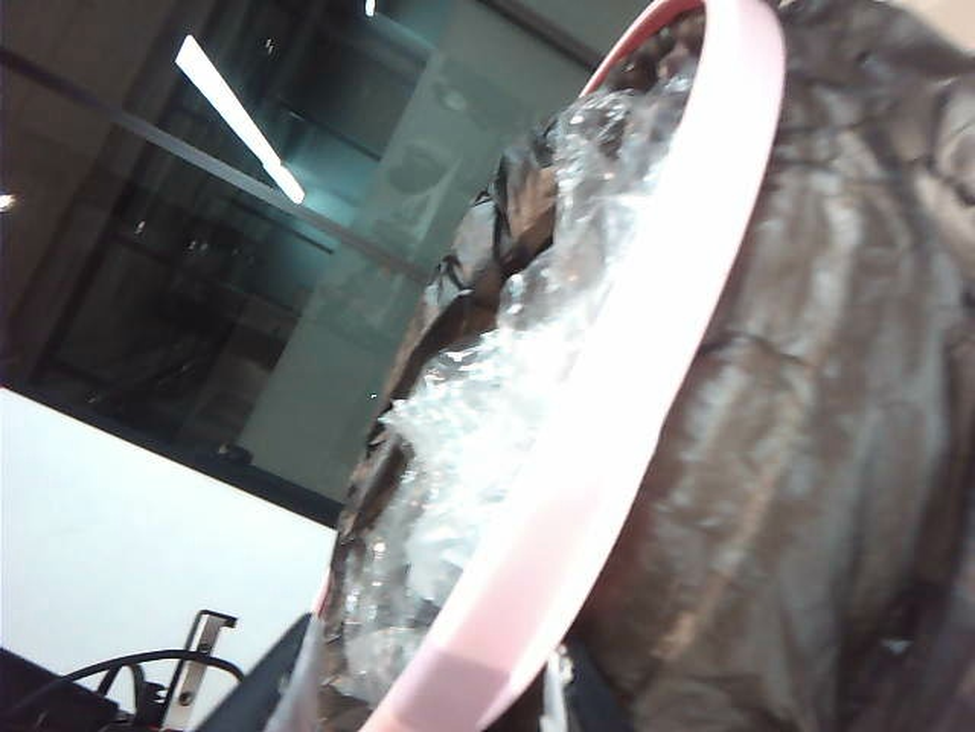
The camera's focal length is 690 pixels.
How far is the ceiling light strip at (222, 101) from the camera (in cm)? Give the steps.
Real span ~ 73.0 cm
Edges: (181, 46), (299, 203)
Apparent span = sqrt((299 - 181)**2 + (203 - 46)**2) = 196 px
Depth = focal length * real span / apparent span = 690 * 73.0 / 196 = 257.0 cm
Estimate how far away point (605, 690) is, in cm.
8.5
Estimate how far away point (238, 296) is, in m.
2.852
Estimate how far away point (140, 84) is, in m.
2.668
